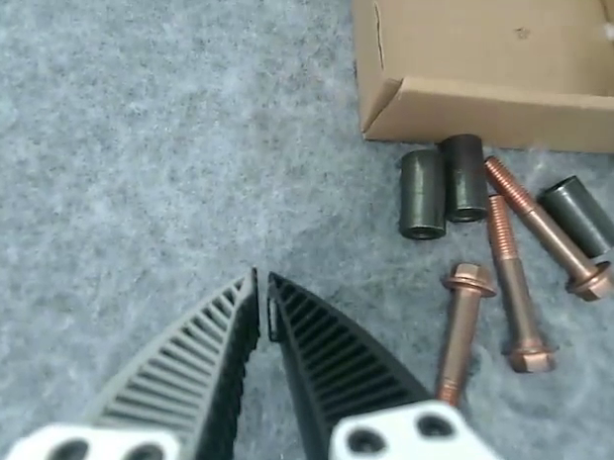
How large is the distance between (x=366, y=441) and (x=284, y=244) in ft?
0.357

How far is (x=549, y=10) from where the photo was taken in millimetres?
240

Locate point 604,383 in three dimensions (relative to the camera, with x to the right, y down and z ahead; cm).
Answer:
(12.5, 6.5, 18.8)

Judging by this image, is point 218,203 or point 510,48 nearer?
point 218,203

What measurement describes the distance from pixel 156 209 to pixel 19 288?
0.173 feet

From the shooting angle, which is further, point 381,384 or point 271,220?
point 271,220

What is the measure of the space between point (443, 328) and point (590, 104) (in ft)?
0.336

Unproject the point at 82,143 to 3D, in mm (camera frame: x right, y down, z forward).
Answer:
(-86, -33, 173)

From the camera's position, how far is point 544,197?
201 millimetres

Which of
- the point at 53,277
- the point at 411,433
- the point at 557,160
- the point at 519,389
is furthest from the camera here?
the point at 557,160

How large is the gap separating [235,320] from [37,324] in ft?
0.289

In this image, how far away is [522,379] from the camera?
0.179 metres

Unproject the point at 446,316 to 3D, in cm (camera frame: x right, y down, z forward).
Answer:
(5.6, 3.5, 18.1)

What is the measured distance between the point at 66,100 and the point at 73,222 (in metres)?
0.051

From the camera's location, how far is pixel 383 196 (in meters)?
0.191

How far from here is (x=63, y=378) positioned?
0.148 metres

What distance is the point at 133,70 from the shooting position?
0.610ft

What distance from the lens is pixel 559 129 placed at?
0.622ft

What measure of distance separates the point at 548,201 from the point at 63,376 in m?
0.204

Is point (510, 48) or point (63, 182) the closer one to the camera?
point (63, 182)

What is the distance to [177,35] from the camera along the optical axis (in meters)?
0.195

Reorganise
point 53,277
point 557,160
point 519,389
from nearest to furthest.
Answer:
point 53,277
point 519,389
point 557,160

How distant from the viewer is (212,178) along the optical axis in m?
0.179
